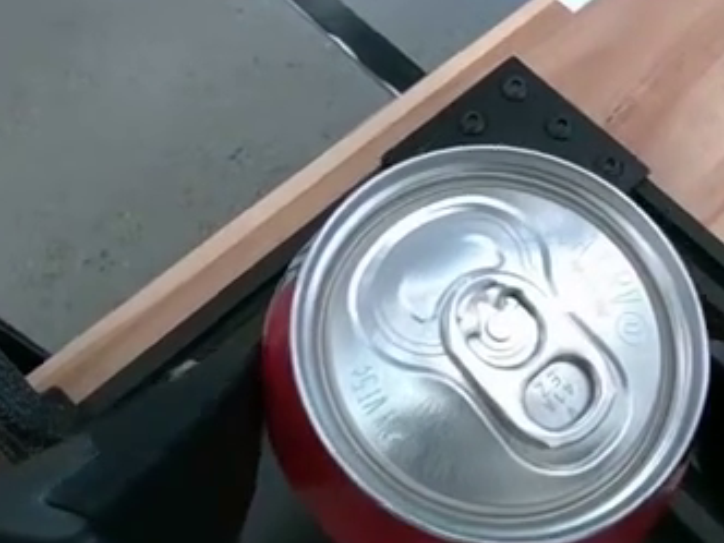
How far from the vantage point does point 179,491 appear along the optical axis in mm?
77

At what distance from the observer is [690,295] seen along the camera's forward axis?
8.8cm

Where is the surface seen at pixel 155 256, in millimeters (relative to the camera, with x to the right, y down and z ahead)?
(-314, -24, 1100)

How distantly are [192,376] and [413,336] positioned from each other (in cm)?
2.9

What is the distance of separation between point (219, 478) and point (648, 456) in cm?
5.1

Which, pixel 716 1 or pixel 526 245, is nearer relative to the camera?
pixel 526 245

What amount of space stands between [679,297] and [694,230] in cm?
13.0

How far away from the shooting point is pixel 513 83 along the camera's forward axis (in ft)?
0.727

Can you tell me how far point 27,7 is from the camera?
1.311 metres

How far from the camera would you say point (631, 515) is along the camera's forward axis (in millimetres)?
80

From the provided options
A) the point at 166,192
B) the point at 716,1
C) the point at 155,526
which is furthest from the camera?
the point at 166,192

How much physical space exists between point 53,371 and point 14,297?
978 millimetres

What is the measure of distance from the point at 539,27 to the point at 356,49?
3.432ft

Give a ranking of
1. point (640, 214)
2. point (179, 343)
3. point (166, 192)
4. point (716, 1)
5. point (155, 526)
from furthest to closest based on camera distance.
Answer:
point (166, 192) > point (716, 1) > point (179, 343) > point (640, 214) > point (155, 526)

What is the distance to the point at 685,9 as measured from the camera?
252 millimetres

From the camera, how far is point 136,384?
0.640 feet

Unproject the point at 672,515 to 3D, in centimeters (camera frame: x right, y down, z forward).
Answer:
(8.2, 6.5, 18.4)

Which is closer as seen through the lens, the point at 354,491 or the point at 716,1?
the point at 354,491

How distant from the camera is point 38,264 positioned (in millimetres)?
1104

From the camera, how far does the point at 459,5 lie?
1.254 meters

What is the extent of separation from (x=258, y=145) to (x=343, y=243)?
3.676 feet

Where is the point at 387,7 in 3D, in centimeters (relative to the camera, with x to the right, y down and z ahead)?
(4.6, -47.6, 126.1)

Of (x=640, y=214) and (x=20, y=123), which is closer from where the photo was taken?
(x=640, y=214)
